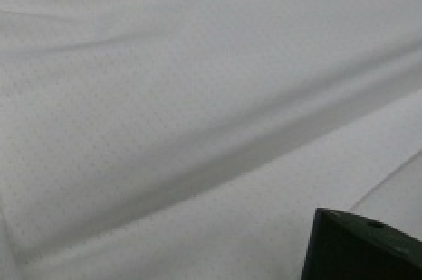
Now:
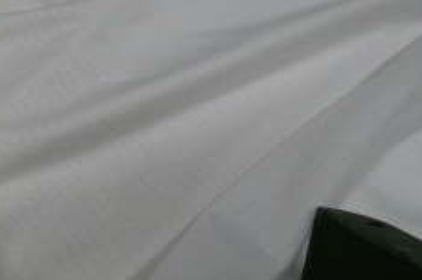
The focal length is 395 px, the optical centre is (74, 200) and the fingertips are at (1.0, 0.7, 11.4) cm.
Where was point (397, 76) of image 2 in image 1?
out of view
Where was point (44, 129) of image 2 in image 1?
[113, 188]
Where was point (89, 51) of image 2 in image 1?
[154, 98]
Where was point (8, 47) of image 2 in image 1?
[63, 88]
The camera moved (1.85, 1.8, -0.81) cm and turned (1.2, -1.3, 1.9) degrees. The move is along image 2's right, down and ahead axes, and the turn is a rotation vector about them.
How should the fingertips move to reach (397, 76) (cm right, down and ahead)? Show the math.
In image 1: out of view, so can't triangulate
Depth by eye ≈ 12.7 cm
Right of the camera ≈ 10.5 cm
Down from the camera ≈ -4.1 cm
Offset = (right, down, depth) − fingertips = (10.5, -4.1, 12.7) − (1.0, 0.7, 11.4) = (9.5, -4.8, 1.3) cm
Between the fingers? no
